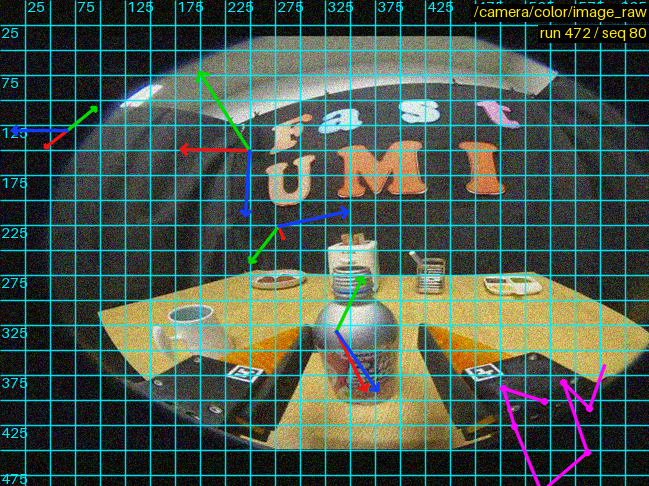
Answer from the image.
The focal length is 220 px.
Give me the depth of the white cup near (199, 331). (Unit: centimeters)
22.9 centimeters.
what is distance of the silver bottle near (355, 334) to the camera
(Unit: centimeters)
13.0 centimeters.
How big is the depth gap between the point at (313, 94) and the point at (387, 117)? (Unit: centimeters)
15.2 centimeters.
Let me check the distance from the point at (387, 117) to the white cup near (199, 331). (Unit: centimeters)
95.4 centimeters.
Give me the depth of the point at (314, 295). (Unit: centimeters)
54.5 centimeters.
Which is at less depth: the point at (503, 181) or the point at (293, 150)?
The point at (503, 181).
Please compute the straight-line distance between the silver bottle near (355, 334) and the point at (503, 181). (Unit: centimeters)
83.5 centimeters.
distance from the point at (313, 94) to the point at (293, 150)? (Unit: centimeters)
39.1 centimeters.
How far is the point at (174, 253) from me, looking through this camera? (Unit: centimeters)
75.8 centimeters.
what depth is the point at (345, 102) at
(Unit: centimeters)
79.3 centimeters.
